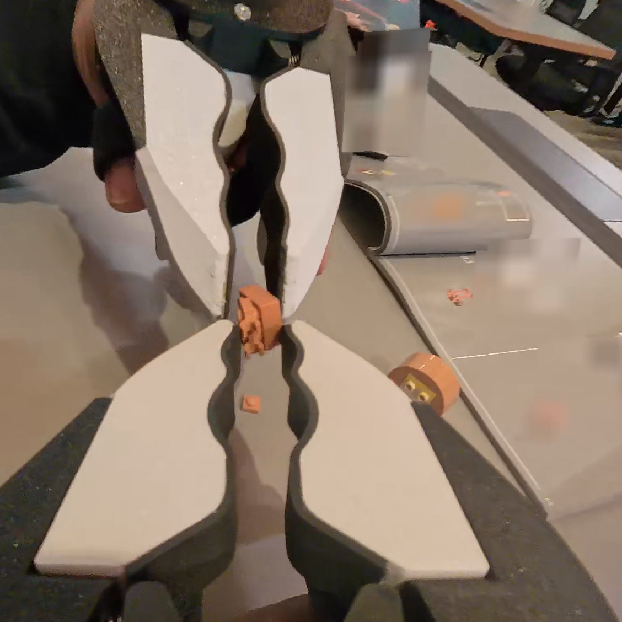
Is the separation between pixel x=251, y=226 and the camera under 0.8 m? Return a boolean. True
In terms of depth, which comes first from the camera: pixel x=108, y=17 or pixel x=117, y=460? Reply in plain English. That's pixel x=117, y=460.
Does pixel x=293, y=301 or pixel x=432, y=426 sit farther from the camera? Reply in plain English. Probably pixel x=293, y=301.
